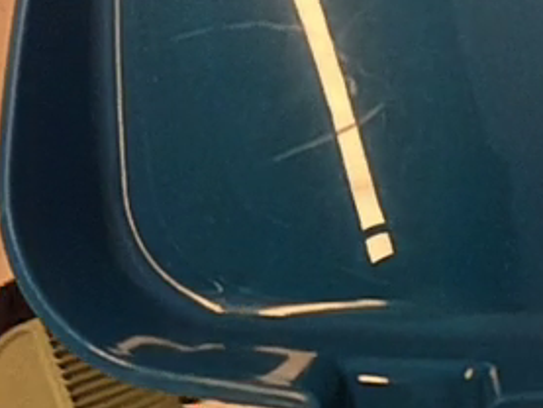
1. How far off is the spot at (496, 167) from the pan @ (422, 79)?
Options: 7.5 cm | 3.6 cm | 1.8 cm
1.8 cm
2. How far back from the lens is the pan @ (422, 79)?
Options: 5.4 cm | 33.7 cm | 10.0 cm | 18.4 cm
10.0 cm
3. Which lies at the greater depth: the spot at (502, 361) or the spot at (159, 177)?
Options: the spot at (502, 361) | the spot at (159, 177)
the spot at (159, 177)
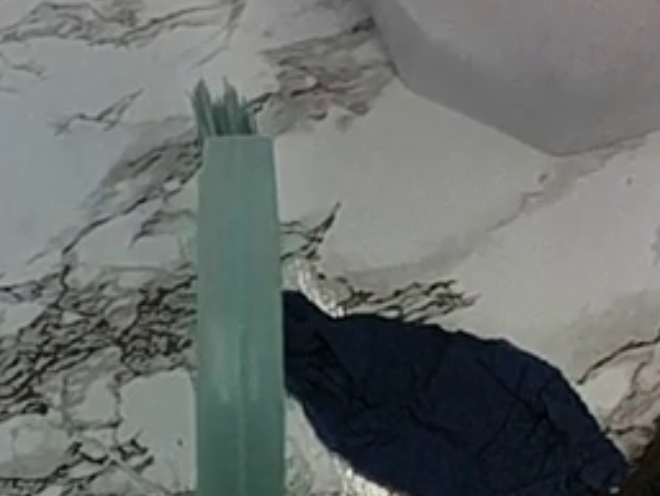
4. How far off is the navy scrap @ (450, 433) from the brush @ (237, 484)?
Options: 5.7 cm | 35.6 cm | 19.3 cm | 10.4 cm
19.3 cm
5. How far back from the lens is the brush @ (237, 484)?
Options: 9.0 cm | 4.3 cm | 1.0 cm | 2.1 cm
9.0 cm
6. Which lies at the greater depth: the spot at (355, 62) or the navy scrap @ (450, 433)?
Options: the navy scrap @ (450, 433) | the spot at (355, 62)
the spot at (355, 62)
